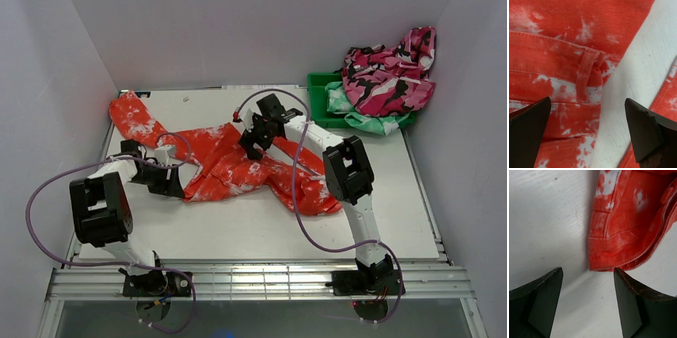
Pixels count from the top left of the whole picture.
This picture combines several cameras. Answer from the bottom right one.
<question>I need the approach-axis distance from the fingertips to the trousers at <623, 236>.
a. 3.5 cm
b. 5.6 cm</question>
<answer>a.</answer>
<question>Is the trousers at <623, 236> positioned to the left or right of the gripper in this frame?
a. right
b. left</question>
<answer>a.</answer>
